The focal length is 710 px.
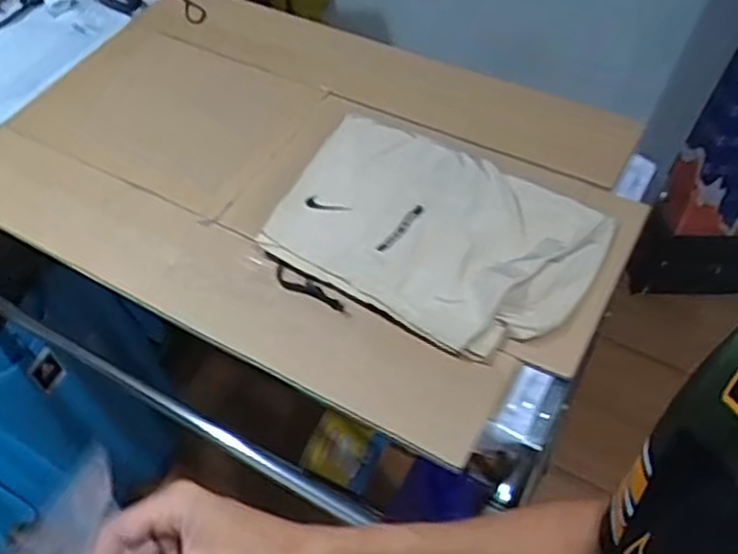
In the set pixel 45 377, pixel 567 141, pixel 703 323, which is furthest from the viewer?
pixel 703 323

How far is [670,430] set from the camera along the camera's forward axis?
33.8cm

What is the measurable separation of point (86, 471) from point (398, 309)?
874mm

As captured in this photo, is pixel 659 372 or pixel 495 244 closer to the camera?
pixel 495 244

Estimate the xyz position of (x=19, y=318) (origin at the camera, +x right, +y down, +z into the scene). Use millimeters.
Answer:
(-457, 54, 924)

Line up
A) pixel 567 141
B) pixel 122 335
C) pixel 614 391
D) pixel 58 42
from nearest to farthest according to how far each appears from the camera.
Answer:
pixel 567 141 < pixel 58 42 < pixel 122 335 < pixel 614 391

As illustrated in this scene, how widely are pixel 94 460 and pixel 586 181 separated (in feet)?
3.367

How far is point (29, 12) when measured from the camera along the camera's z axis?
1072mm

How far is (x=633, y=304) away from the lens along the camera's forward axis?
6.163 feet

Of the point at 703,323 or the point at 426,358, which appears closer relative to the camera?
the point at 426,358

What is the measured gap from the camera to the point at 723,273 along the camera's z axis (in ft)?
6.055

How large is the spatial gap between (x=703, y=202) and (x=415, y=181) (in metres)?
1.182

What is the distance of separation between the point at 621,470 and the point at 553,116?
1.148 meters

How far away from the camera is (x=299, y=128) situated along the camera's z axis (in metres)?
0.989

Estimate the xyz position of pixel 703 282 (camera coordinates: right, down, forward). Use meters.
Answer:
(0.884, 0.014, 1.866)

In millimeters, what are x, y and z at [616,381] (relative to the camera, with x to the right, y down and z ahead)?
(593, 251, 1693)

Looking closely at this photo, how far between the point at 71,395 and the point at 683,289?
1.509m

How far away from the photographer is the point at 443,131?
0.879 metres

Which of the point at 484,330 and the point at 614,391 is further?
the point at 614,391

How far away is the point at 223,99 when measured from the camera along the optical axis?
0.986m

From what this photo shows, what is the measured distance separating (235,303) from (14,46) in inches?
23.87

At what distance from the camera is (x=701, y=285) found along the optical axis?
6.143ft

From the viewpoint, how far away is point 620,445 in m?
1.696
